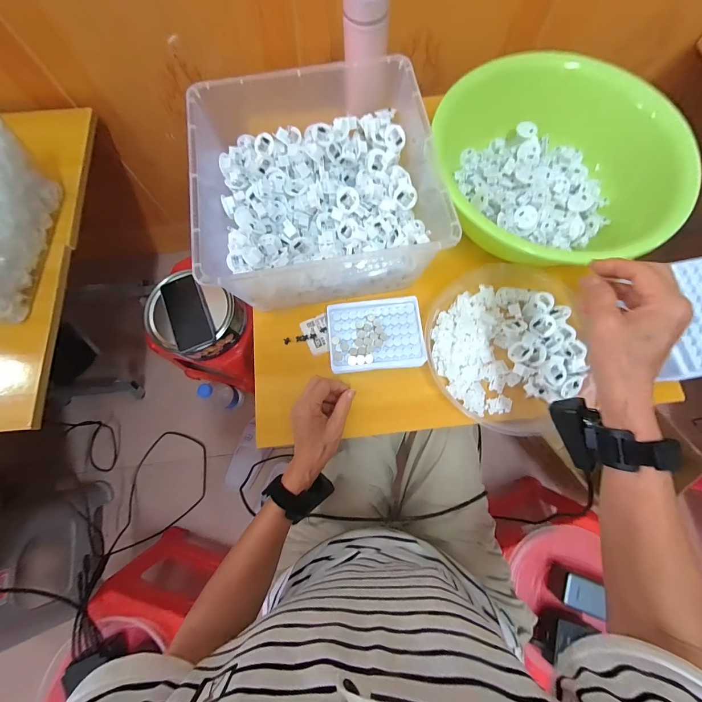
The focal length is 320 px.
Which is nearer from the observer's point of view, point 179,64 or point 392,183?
point 392,183

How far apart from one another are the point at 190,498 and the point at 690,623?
3.144ft

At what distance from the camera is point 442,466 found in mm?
467

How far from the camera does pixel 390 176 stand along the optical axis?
46.6 cm

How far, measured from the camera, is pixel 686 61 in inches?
25.50

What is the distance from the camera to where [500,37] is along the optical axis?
1.924 ft

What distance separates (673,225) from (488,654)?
52.0 centimetres

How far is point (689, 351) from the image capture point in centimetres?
35.0

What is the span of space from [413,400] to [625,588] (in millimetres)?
269

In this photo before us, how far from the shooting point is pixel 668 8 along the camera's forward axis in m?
0.58

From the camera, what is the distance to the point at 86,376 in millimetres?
922

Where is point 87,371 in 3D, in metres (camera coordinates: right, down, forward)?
(-0.763, 0.059, 0.923)

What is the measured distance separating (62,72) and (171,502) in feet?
3.18

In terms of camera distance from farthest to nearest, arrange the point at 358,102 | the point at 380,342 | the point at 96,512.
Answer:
the point at 96,512, the point at 358,102, the point at 380,342

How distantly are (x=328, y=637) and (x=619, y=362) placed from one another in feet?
1.05

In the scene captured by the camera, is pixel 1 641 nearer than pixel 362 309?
No

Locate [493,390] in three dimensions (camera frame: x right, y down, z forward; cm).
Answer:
(20.0, 5.5, 44.7)

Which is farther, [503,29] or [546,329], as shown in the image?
[503,29]

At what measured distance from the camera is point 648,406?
0.879 ft

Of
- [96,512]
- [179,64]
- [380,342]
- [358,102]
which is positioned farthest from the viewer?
[96,512]

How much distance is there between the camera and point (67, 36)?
57.6cm

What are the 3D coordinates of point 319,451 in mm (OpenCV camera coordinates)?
(-37, 121, 385)

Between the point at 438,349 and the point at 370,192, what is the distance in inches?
9.68
